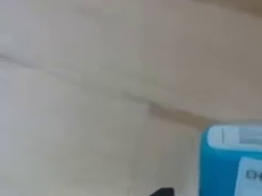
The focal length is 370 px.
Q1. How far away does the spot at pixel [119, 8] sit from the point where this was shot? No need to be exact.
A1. About 12 cm

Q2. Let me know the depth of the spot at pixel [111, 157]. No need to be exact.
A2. About 13 cm

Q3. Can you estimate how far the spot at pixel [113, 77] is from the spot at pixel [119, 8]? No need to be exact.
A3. About 2 cm

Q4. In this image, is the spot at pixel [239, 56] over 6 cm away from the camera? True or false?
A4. True

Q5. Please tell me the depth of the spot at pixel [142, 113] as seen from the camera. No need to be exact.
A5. About 12 cm

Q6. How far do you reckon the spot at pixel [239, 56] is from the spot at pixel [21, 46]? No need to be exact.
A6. About 7 cm

